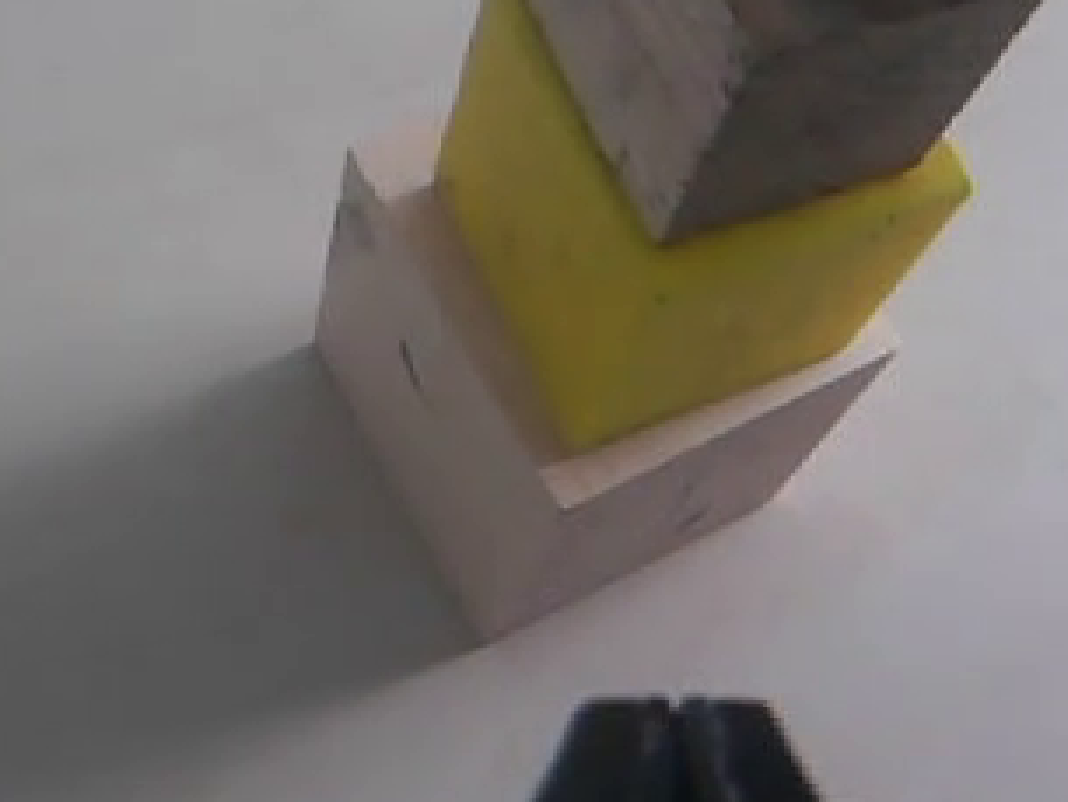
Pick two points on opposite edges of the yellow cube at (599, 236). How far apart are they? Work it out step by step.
Physical size: about 8.0 cm
Edge pixels: (438, 176), (858, 332)
Size in the image = sqrt((858 - 438)^2 + (332 - 176)^2) = 448 px
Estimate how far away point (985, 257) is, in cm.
44.7
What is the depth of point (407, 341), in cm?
33.1
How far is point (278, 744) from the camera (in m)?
0.346
